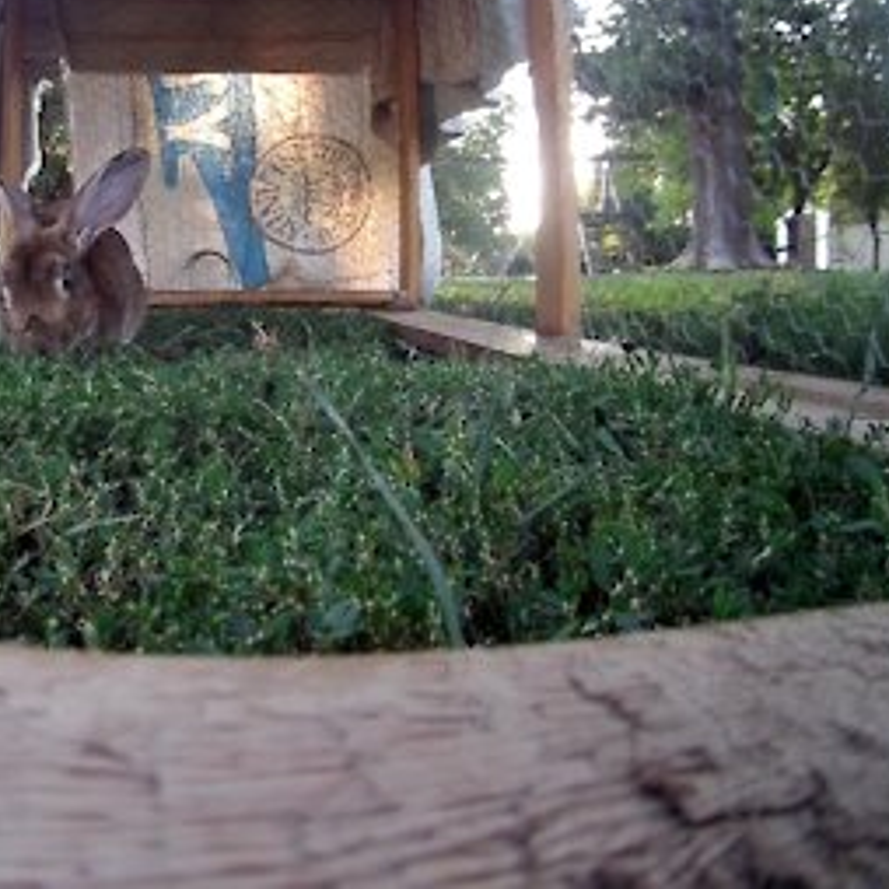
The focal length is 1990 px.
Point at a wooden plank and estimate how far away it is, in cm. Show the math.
Location: (218, 54)
Edges: (68, 54), (372, 54)
Size in pixels = 372 - 68 = 304 px
Physical size ≈ 48.4 cm
Distance = focal length · physical size / size in pixels = 1990 · 48.4 / 304 = 316.8 cm
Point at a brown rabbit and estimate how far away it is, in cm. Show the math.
Location: (71, 264)
Edges: (36, 348), (131, 148)
Size in pixels = √((131 - 36)² + (348 - 148)²) = 221 px
Physical size ≈ 26.7 cm
Distance = focal length · physical size / size in pixels = 1990 · 26.7 / 221 = 240.4 cm
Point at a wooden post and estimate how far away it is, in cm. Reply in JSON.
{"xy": [12, 82], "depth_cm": 299.7}
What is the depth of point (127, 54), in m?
3.15
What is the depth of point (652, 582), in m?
1.49
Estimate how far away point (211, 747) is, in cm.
121.5
